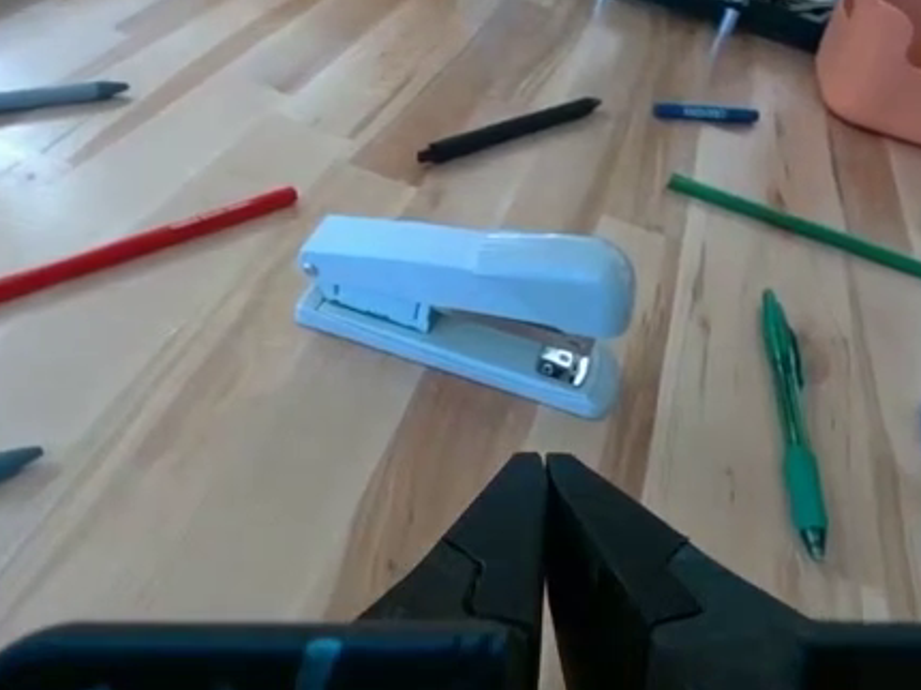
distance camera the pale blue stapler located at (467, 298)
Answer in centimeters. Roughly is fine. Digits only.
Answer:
24
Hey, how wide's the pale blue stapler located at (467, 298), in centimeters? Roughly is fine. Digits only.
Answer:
5
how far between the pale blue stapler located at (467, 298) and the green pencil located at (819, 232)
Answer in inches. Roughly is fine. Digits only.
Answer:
9
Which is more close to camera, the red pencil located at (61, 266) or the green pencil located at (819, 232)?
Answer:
red pencil
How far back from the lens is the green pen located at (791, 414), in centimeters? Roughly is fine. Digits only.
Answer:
28
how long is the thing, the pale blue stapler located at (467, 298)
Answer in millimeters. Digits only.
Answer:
115
